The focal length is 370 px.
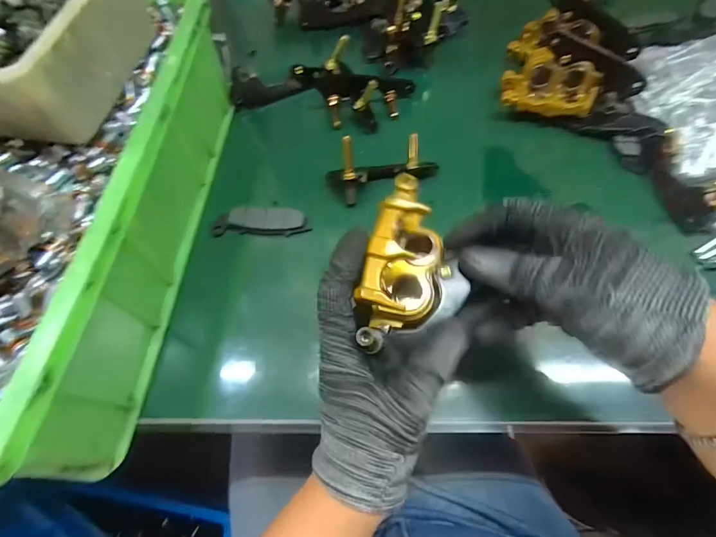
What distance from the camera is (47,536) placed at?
57.3 cm

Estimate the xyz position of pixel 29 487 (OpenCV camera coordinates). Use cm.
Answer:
(-56.5, 37.7, 64.4)

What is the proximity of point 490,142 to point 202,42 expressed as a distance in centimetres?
30.2

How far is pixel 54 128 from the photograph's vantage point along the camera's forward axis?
26.3 cm

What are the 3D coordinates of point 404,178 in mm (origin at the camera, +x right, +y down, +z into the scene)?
(29, -56, 235)

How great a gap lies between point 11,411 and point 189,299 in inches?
7.46

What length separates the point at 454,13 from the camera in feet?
1.533

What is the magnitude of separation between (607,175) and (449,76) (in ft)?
0.784

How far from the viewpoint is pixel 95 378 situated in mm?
280

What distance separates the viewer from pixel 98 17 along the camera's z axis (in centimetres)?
26.6

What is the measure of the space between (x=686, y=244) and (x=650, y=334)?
23.3 centimetres

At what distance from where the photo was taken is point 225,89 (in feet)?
1.353

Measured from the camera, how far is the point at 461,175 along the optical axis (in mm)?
384

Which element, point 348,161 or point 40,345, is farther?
point 348,161

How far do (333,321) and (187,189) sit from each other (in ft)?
0.705

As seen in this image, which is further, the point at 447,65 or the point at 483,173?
the point at 447,65

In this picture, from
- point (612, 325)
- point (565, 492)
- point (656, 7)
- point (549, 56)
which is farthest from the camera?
point (565, 492)

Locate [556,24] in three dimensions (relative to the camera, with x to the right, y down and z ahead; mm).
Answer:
(220, -272, 416)

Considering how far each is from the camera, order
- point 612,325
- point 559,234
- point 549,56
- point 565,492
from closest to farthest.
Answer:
1. point 612,325
2. point 559,234
3. point 549,56
4. point 565,492

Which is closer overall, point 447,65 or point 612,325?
point 612,325

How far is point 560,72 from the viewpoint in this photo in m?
0.379

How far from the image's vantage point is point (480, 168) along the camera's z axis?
1.277ft

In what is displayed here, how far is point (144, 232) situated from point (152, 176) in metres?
0.042
